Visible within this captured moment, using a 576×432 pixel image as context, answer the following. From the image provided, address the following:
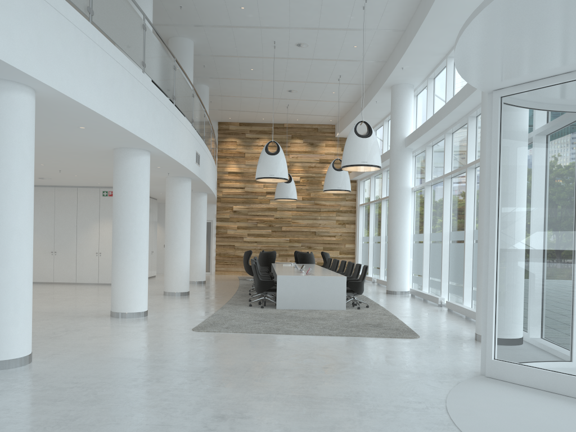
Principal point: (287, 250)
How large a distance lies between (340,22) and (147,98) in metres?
5.74

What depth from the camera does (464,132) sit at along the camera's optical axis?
37.3 ft

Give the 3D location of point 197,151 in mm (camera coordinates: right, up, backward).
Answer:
(-2301, 2522, -12714)

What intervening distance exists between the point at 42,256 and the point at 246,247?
28.1 ft

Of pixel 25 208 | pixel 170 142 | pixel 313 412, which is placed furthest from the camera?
pixel 170 142

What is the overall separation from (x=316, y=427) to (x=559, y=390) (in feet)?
8.57

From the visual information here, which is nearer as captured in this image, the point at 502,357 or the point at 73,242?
the point at 502,357

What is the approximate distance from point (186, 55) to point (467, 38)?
10288 millimetres

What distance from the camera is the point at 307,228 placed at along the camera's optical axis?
72.0 ft

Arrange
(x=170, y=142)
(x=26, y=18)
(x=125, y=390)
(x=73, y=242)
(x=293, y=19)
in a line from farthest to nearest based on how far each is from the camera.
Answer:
(x=73, y=242) → (x=293, y=19) → (x=170, y=142) → (x=26, y=18) → (x=125, y=390)

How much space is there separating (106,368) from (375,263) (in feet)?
50.3

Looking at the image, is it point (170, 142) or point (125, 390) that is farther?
point (170, 142)

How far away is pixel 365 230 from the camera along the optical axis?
69.7 feet

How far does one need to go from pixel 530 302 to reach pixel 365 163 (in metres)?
5.92

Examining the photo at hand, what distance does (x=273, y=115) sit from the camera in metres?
20.5

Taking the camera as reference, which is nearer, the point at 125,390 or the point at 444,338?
the point at 125,390

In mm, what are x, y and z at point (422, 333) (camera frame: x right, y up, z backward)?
(2204, -1353, -8162)

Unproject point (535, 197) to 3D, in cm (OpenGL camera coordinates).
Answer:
(252, 55, -509)

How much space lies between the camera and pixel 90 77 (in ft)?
21.0

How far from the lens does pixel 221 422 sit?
393 centimetres

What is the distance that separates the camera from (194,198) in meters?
16.7

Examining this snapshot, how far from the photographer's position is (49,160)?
10.7 m

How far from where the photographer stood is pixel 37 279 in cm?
1572
